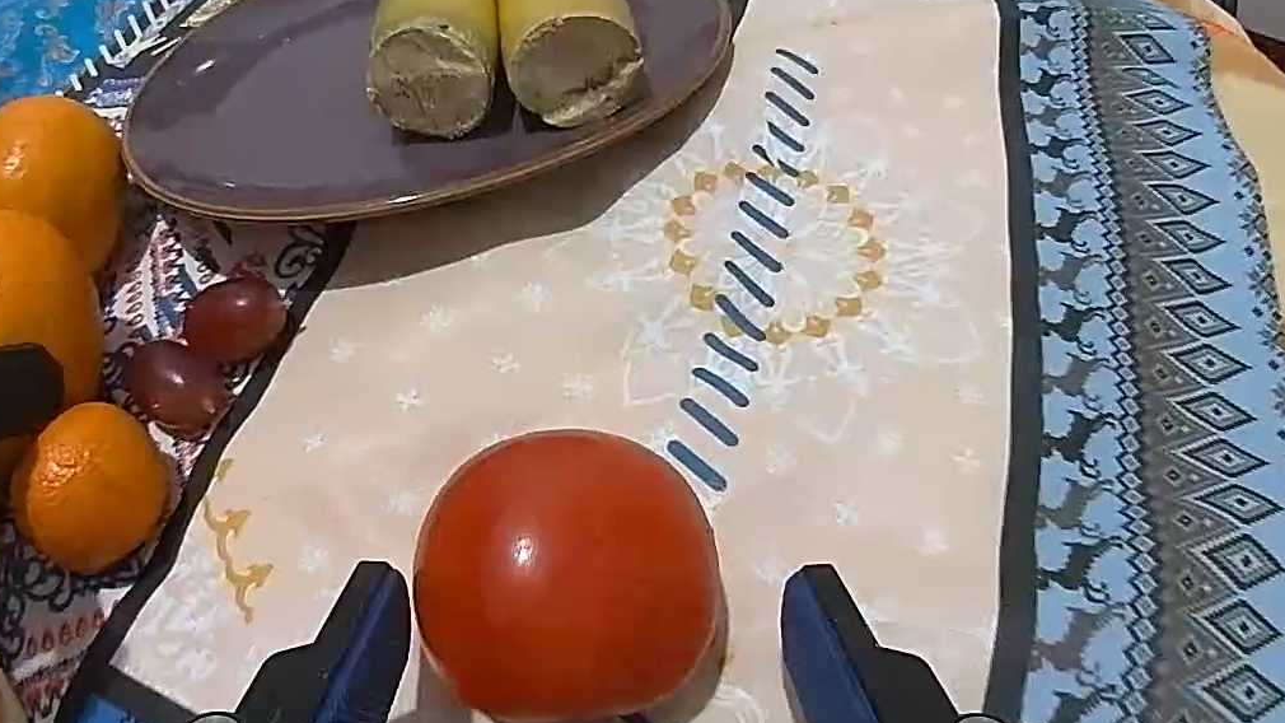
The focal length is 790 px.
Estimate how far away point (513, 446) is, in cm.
11.8
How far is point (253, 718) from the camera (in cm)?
7.9
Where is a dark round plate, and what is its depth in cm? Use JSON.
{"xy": [256, 120], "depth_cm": 22.1}
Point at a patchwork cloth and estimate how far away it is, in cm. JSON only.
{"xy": [998, 298], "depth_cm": 16.5}
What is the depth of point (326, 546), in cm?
14.6
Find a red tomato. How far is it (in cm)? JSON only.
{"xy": [566, 568], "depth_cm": 10.3}
